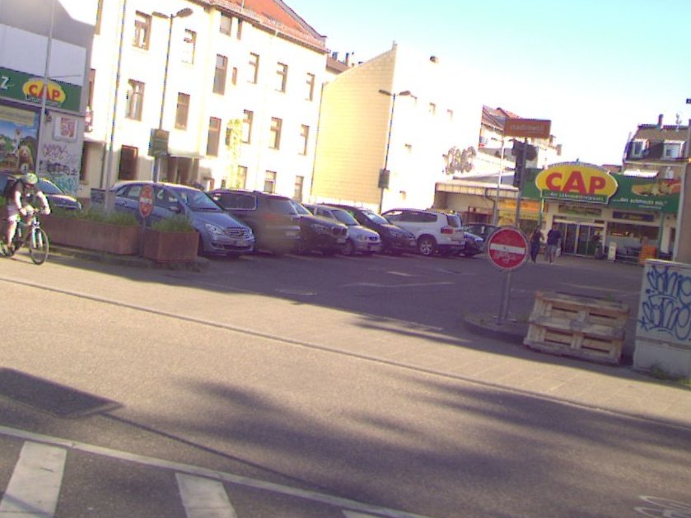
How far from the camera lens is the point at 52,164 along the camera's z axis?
32.9 meters

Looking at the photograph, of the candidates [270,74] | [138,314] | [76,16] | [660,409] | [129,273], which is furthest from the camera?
[270,74]

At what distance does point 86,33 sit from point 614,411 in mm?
30161

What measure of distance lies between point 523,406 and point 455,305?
813cm

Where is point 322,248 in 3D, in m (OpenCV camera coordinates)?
(-0.64, -0.31, 23.46)

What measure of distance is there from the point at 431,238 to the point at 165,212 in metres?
12.5

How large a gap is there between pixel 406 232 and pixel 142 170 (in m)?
19.5

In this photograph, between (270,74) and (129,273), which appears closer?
(129,273)

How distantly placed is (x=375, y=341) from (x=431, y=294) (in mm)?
6968

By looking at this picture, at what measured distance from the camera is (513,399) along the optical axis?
855 centimetres

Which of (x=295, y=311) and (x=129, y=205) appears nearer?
(x=295, y=311)

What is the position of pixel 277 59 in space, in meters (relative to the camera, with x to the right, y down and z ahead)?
(-4.29, -12.36, 52.17)

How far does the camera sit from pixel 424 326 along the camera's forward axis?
12.8 metres

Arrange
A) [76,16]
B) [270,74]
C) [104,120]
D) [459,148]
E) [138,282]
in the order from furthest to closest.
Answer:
[459,148], [270,74], [104,120], [76,16], [138,282]

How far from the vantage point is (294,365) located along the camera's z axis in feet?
29.5

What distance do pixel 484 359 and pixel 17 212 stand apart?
9404mm

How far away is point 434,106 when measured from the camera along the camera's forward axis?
192 ft

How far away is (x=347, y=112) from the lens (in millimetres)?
55274

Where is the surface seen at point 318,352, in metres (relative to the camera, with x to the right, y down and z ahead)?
(-0.34, 1.14, 10.31)

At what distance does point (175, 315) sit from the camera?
11.9 metres

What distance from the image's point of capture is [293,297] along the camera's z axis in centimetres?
1472

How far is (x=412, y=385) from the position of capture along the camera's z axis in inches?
339

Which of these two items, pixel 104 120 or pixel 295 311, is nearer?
pixel 295 311
